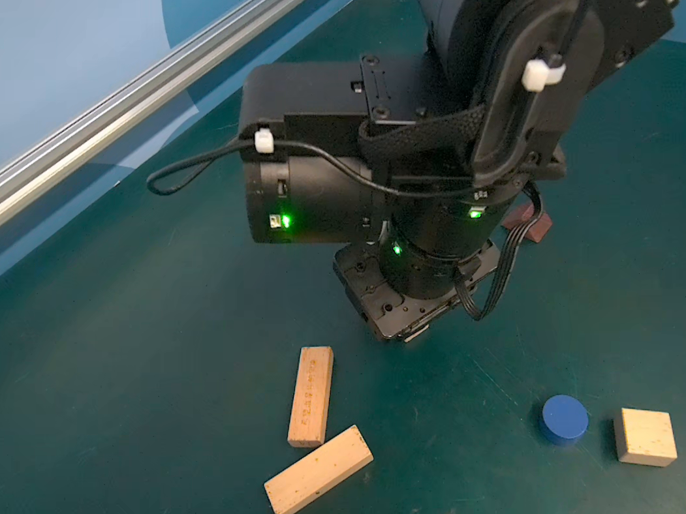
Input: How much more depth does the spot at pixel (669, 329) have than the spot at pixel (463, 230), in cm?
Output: approximately 12.1 cm
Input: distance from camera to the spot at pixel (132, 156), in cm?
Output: approximately 59.1 cm
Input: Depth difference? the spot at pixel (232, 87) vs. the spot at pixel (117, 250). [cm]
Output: approximately 16.5 cm
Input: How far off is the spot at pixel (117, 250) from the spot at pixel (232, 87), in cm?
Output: approximately 28.5 cm
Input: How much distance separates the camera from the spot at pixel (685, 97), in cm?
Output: approximately 49.1 cm
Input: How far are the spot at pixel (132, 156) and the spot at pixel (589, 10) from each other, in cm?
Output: approximately 56.8 cm
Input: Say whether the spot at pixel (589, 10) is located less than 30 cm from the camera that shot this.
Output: yep
